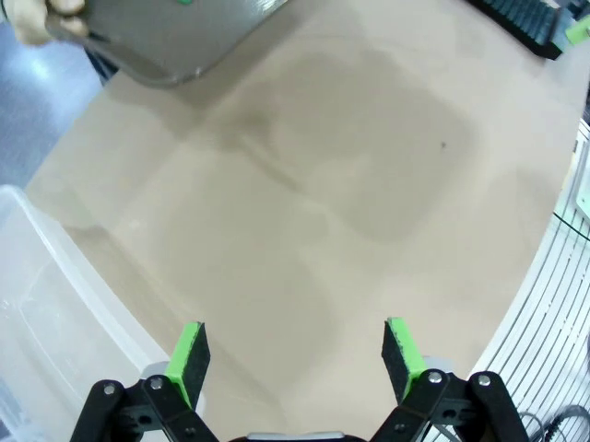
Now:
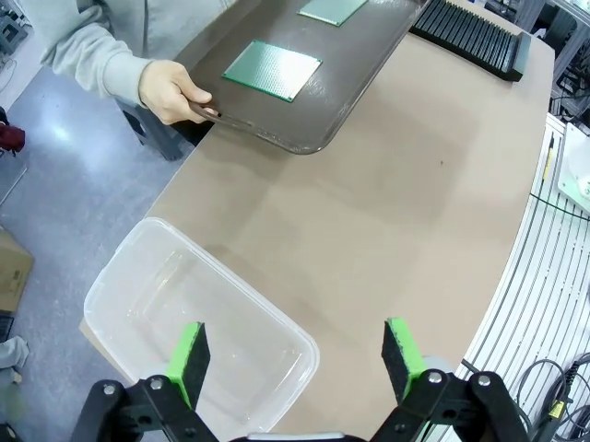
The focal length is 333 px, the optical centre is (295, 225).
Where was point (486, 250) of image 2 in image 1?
[488, 284]
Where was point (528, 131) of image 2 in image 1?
[561, 125]
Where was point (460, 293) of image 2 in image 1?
[441, 343]
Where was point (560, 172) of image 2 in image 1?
[581, 185]
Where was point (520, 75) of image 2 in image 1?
[558, 51]
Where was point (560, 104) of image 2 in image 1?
hidden
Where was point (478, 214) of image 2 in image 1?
[486, 229]
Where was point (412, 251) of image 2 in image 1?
[381, 274]
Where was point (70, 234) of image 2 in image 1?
[17, 179]
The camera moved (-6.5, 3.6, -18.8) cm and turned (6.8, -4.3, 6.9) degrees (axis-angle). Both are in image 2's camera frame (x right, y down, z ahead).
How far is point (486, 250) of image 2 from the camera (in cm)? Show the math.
In image 1: (488, 284)
Lens distortion: too large to triangulate
Depth ≈ 50.1 cm
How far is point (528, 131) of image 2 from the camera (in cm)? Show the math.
In image 1: (561, 125)
Lens distortion: too large to triangulate
Depth ≈ 55.9 cm
